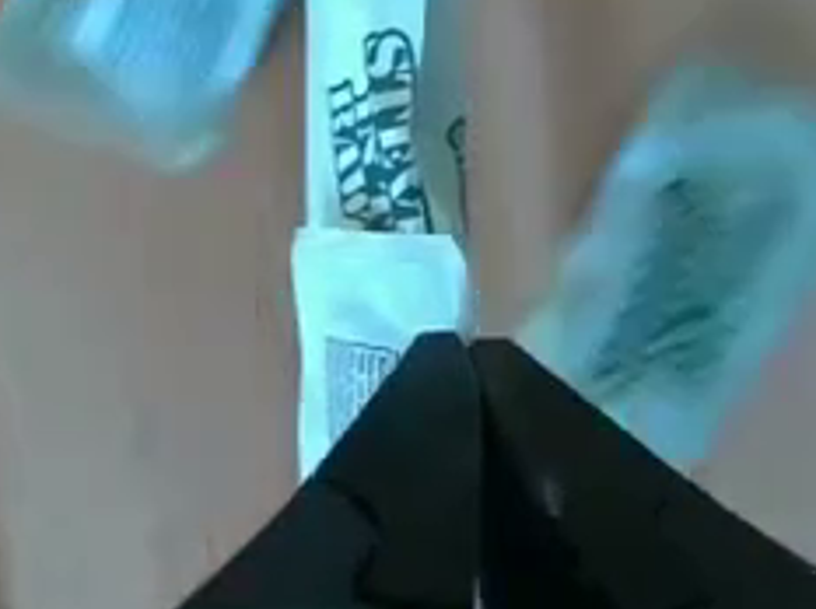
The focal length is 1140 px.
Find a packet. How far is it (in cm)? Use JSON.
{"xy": [730, 197], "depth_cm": 16.1}
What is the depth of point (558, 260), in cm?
16.3
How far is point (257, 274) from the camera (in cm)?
16.2
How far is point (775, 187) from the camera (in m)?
0.16
